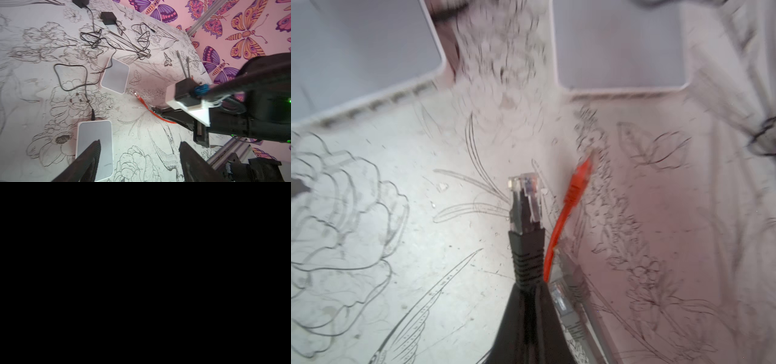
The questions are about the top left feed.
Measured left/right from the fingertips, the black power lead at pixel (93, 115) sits 0.105 metres left.
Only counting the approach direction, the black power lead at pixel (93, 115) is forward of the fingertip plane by 0.127 metres.
